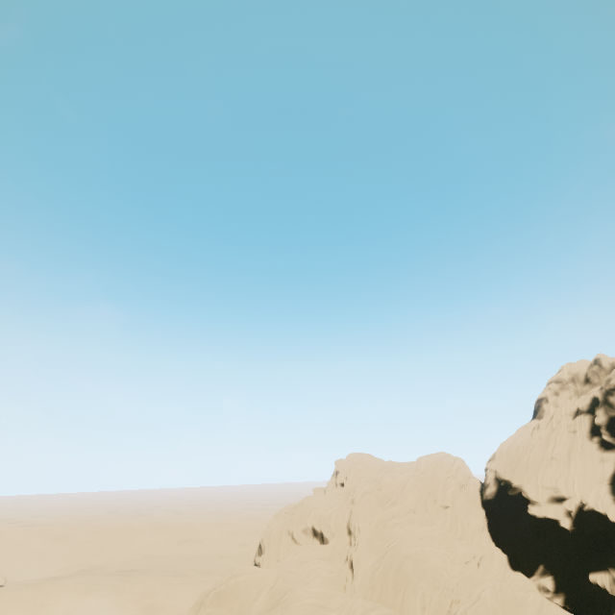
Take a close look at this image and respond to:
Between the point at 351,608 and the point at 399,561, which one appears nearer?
the point at 351,608

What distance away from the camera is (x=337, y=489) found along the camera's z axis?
203 feet

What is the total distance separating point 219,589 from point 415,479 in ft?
107

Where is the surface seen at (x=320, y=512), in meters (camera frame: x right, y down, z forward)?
(2.12, 33.59, 50.34)

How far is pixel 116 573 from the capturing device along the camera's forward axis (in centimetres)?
6869

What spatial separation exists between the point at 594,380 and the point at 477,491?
24141 millimetres

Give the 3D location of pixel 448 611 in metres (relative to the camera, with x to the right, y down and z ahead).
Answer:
(16.48, 35.61, 36.00)

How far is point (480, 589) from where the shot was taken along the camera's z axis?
3353 centimetres

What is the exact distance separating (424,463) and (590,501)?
25.7m

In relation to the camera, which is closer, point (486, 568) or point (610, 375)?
point (610, 375)

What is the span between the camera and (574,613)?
33844 mm

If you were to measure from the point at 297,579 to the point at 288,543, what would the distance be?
42.7ft

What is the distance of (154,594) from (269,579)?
139 ft

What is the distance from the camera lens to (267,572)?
42.8 m

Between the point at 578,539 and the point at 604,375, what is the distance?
21.6 m

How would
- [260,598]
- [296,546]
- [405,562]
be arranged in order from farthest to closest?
[296,546], [405,562], [260,598]

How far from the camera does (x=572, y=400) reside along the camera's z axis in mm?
46656

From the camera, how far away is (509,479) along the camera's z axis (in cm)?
4328

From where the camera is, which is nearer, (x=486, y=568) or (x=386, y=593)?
(x=386, y=593)

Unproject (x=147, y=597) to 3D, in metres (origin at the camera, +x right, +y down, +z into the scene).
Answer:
(-30.34, 54.94, 58.31)

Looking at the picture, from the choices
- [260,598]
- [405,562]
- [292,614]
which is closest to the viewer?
[292,614]

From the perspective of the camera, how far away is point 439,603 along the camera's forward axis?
36594 millimetres

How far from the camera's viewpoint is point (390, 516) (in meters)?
45.9
